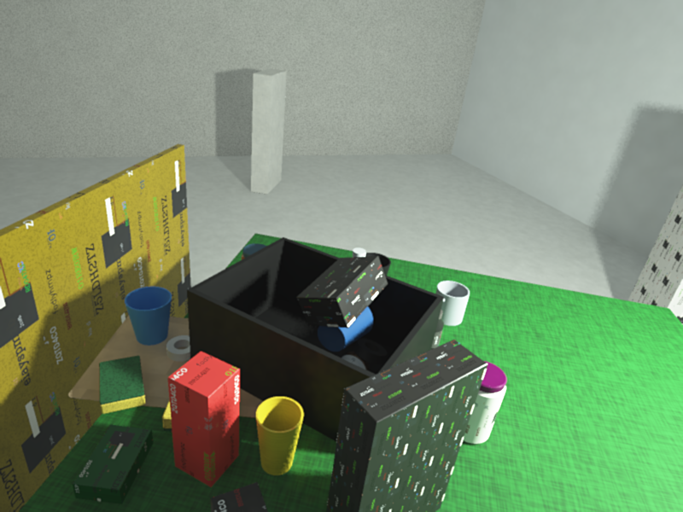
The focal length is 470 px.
Range to the box near (205, 416)? Tell me briefly.
The camera sees the box near (205, 416) at a depth of 64.7 cm.
What's the depth to the mug near (452, 304)? Tell me briefly.
In camera coordinates, the mug near (452, 304) has a depth of 113.1 cm.
Is pixel (354, 504) at a shallower depth than the cup near (152, 320)?
Yes.
Nearer to camera: pixel (213, 340), or pixel (530, 507)? Tell me briefly.
Comparing pixel (213, 340) and pixel (530, 507), the smaller distance from the camera belongs to pixel (530, 507).
how about pixel (453, 462), is it farther than 30 cm from the camera
Yes.
If you stretched a string from the box near (205, 416) straight to the cup near (152, 320), how long would it be? Tell me briefly.
The real-world distance between the box near (205, 416) and the cup near (152, 320) is approximately 36.1 cm.
What's farther from the viewpoint: pixel (546, 343) or pixel (178, 344)? Tell me briefly.
From the camera's viewpoint, the farther of pixel (546, 343) and pixel (178, 344) is pixel (546, 343).
